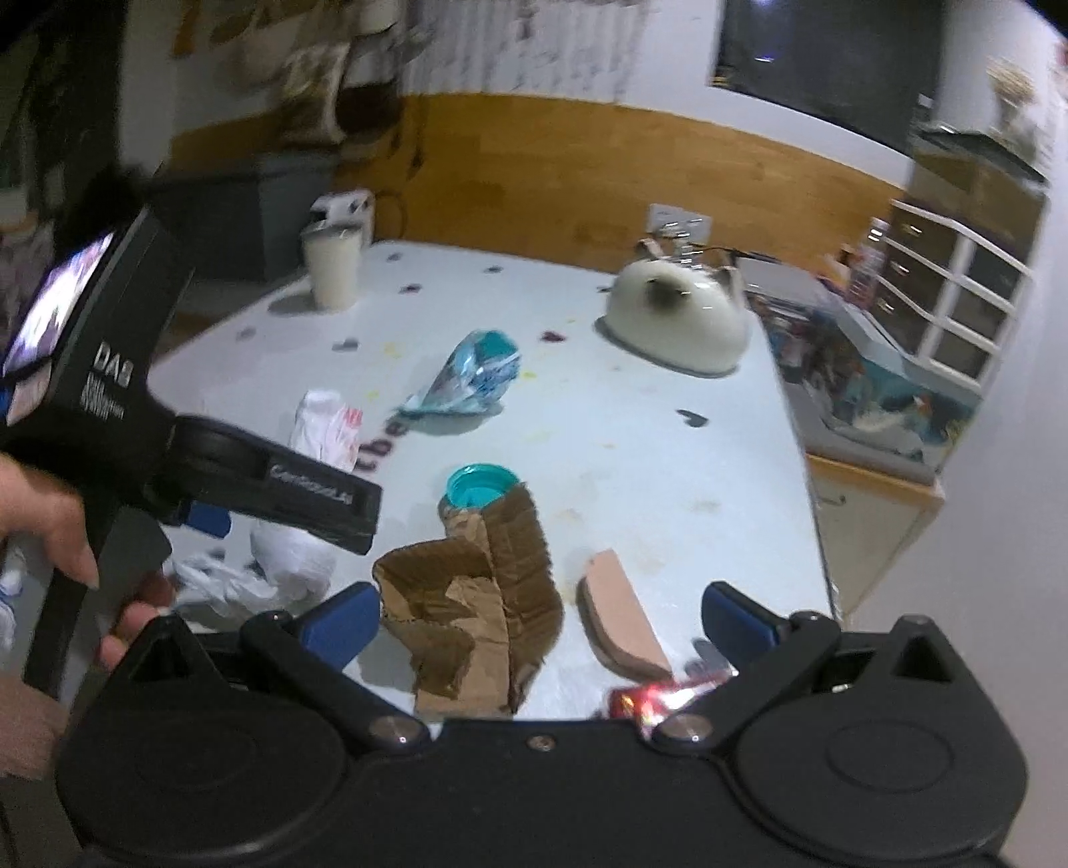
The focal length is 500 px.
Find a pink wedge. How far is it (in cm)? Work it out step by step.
Location: (621, 615)
Edges: (595, 634), (642, 611)
Size in pixels = √((642 - 595)² + (634 - 611)²) = 52 px
Real size ≈ 2.9 cm
Distance = focal length · real size / size in pixels = 500 · 2.9 / 52 = 27.9 cm
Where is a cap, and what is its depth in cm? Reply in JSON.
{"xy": [481, 485], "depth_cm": 34.1}
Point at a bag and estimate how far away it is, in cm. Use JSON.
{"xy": [321, 428], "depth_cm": 27.7}
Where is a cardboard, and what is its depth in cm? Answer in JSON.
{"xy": [481, 601], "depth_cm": 24.7}
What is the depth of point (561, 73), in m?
1.060
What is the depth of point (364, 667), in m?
0.230
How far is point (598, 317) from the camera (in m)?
0.635
